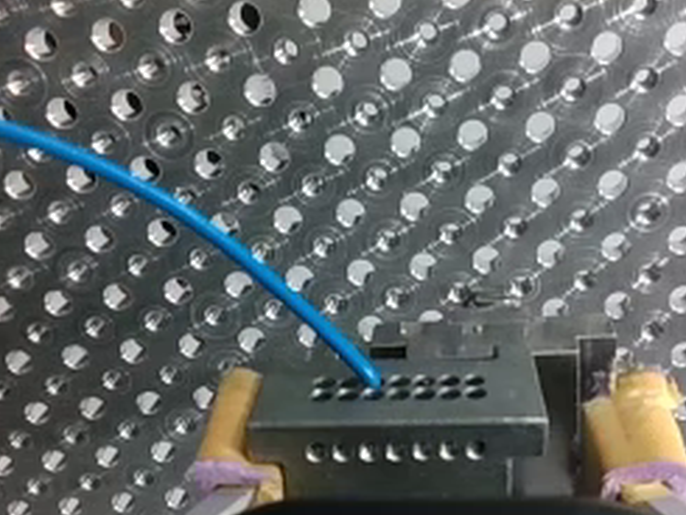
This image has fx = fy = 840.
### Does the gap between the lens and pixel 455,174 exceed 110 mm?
Yes

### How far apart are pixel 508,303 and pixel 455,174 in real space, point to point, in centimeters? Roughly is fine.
5 cm

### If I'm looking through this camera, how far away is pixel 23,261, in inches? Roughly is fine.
11 in

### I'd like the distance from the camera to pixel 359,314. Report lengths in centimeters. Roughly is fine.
27 cm

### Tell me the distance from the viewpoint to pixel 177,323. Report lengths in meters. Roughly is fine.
0.28 m

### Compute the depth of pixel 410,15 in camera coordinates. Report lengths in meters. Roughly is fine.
0.24 m

